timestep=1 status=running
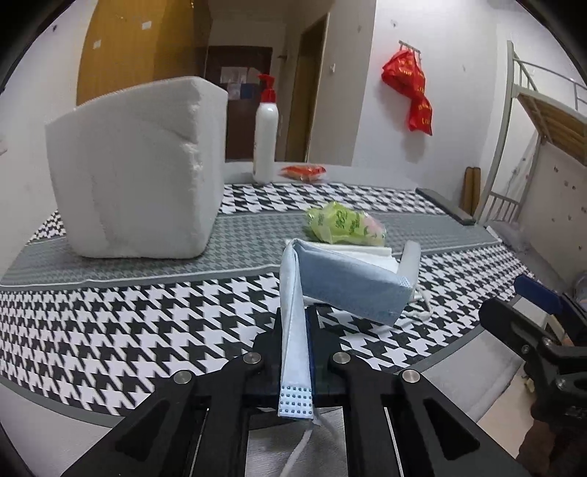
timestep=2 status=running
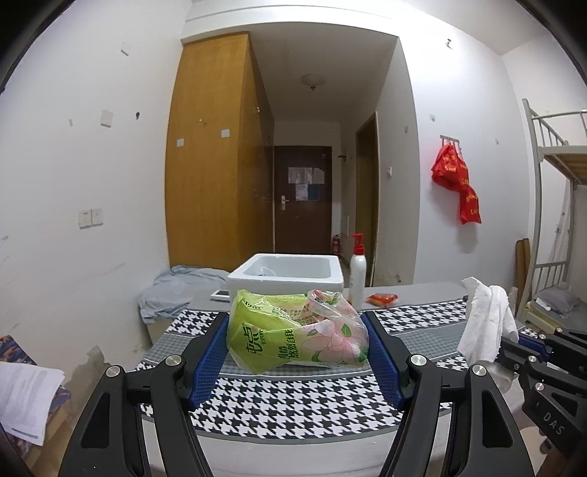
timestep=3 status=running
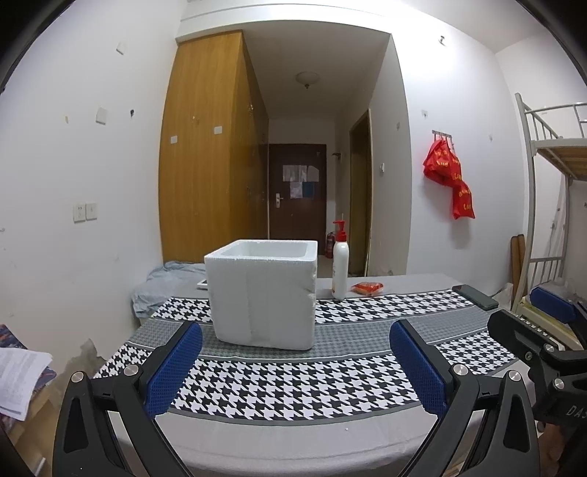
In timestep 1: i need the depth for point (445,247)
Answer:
It's 28.6 centimeters away.
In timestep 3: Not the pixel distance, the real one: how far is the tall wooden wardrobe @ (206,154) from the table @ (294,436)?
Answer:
Straight line: 165.9 centimeters.
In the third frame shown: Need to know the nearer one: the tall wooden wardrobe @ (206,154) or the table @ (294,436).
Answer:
The nearer one is the table.
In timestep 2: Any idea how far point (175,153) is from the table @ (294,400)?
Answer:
It's about 173.4 centimeters.
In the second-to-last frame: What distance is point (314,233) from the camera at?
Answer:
Roughly 412.0 centimeters from the viewpoint.
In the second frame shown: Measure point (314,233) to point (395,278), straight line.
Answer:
The distance is about 241.7 centimeters.
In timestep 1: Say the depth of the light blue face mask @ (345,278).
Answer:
About 12.7 centimeters from the camera.
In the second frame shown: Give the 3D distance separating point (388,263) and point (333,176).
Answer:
That's roughly 244.2 centimeters.
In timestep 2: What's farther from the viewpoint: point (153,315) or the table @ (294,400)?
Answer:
The more distant is point (153,315).
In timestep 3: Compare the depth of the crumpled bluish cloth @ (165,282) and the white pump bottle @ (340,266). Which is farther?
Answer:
Farther: the crumpled bluish cloth
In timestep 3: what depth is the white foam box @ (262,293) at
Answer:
The white foam box @ (262,293) sits about 34.6 centimeters away.
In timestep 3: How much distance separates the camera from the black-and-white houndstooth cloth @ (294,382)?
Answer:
Its depth is about 29.2 centimeters.
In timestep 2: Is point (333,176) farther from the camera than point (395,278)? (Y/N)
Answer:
Y.
